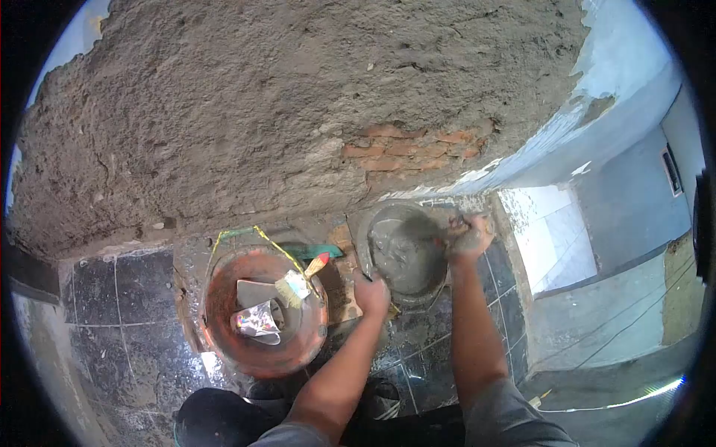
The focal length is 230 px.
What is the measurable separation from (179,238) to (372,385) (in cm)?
75.6

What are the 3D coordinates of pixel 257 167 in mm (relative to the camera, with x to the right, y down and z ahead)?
(-213, -120, 435)

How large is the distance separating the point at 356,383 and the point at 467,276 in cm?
26.9

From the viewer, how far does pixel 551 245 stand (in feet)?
3.982

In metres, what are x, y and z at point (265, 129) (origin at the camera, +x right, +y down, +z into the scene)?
(-0.157, -0.162, 0.339)

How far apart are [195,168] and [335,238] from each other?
1.558ft

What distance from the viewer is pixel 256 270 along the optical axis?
1.745 feet

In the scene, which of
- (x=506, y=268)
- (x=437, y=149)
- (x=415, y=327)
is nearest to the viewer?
(x=437, y=149)

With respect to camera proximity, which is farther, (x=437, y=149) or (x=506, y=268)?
(x=506, y=268)

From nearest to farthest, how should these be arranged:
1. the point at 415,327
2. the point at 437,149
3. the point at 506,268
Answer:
1. the point at 437,149
2. the point at 415,327
3. the point at 506,268

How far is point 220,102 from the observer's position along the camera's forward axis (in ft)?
0.806

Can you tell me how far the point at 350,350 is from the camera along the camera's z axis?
0.366m

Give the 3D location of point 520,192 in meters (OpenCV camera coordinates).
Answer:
(1.048, -0.216, 1.228)

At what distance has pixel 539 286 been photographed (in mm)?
1017

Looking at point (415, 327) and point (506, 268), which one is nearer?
point (415, 327)

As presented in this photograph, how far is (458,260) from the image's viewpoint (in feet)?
1.278

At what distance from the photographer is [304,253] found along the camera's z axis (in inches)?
25.59

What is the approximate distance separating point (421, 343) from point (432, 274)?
0.286 m

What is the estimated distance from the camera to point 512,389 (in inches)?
8.59

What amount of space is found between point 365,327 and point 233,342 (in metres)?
0.322

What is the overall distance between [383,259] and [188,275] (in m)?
0.576

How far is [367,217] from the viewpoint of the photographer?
0.591m
